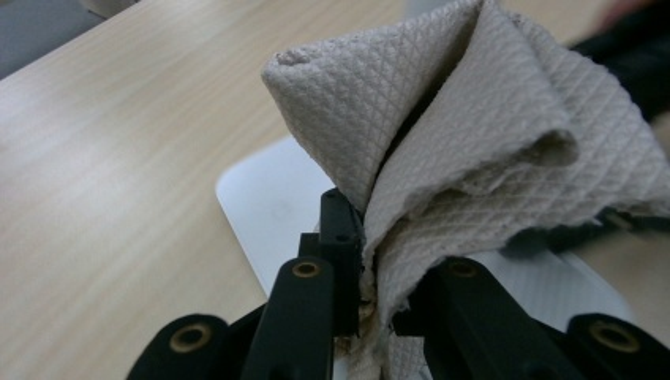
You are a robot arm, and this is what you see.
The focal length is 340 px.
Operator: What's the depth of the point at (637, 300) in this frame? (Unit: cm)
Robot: 15.3 cm
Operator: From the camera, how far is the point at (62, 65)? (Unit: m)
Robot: 0.295 m
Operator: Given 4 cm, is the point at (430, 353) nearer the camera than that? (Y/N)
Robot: N
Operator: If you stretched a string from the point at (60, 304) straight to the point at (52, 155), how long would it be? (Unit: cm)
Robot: 11.4 cm
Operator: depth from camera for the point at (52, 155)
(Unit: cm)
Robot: 23.3 cm
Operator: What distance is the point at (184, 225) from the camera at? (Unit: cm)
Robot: 19.3 cm
